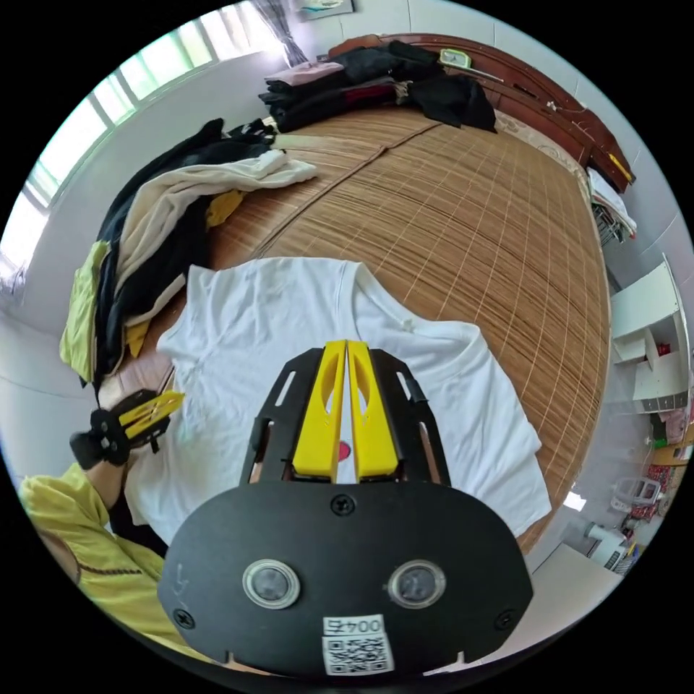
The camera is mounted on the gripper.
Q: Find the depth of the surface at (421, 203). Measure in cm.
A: approx. 32.5 centimetres
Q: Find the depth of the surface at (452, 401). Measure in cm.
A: approx. 24.7 centimetres
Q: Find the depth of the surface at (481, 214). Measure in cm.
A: approx. 31.1 centimetres
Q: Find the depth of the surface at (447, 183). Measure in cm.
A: approx. 33.7 centimetres
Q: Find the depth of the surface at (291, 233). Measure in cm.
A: approx. 32.9 centimetres
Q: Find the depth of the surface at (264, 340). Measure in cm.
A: approx. 28.6 centimetres
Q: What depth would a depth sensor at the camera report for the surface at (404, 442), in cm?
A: approx. 6.6 centimetres
